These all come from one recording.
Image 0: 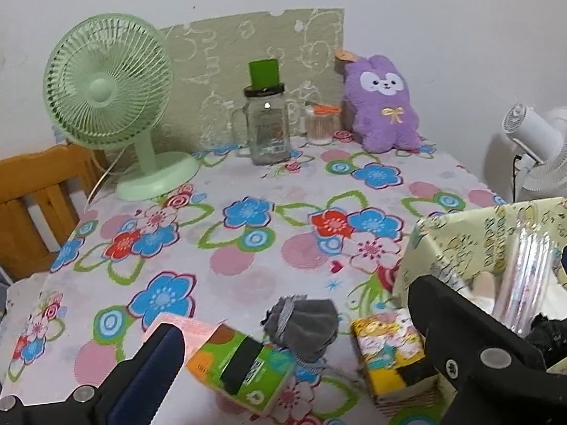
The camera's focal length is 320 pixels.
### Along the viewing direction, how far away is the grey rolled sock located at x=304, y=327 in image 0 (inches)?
About 9.7 inches.

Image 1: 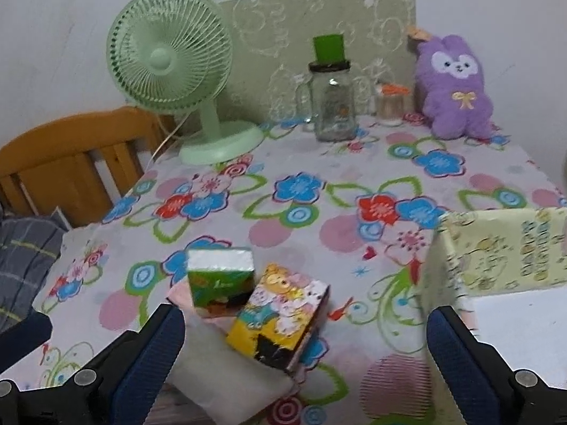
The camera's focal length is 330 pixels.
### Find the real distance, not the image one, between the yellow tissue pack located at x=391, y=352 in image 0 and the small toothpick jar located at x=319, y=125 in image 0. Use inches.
Close to 19.2 inches.

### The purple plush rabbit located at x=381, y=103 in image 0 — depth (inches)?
22.1 inches or so.

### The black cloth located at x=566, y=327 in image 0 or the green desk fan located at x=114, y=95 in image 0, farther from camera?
The green desk fan is deeper.

